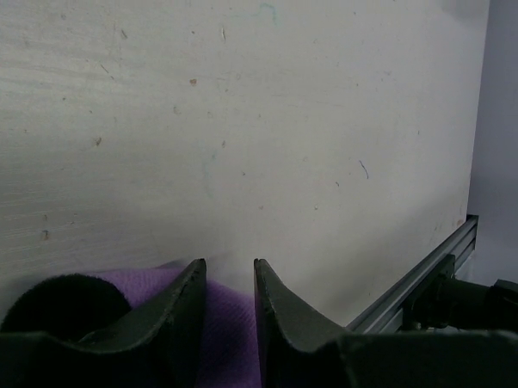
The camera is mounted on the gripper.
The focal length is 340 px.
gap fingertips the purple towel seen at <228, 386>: 0.061 m.
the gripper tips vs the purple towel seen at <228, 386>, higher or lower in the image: Higher.
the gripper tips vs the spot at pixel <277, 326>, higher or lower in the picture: Higher.
